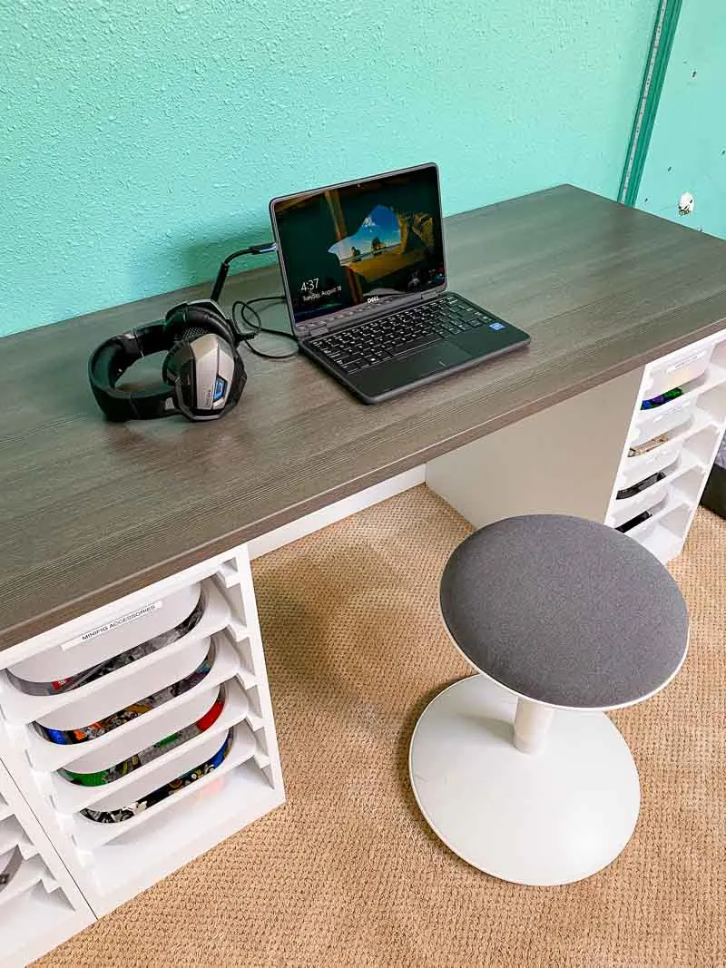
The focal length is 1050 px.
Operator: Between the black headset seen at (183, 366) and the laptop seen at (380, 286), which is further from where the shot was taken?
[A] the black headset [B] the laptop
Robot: B
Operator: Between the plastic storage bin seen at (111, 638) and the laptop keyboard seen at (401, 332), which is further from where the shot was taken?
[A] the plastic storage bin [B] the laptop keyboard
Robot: B
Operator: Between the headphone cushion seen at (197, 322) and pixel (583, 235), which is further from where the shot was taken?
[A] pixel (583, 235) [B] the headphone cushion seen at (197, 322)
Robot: A
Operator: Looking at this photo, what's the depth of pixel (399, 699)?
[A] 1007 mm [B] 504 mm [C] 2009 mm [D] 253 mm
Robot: C
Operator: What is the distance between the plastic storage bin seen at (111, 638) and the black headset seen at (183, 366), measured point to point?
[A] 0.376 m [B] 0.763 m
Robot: A
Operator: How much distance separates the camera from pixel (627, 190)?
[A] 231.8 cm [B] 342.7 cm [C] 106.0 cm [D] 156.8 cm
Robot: A
